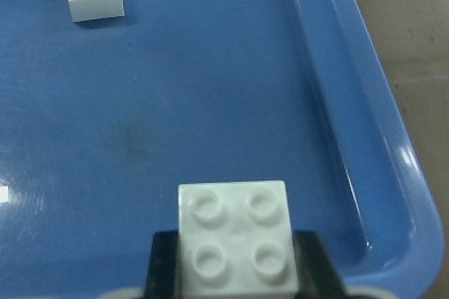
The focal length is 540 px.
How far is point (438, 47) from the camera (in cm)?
33.4
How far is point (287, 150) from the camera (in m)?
0.29
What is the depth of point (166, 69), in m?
0.31
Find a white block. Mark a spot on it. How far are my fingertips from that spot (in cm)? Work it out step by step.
Where the fingertips would meet: pixel (236, 265), depth ≈ 16.0 cm
White block: pixel (236, 251), depth ≈ 14.6 cm
Ahead = object depth − fingertip depth = 14.6 − 16.0 = -1.4 cm
Right of the fingertips ≈ -0.1 cm
Down from the fingertips ≈ -0.9 cm
Straight-line distance = √(ahead² + right² + down²) = √((-1.4)² + (-0.1)² + (-0.9)²) = 1.7 cm
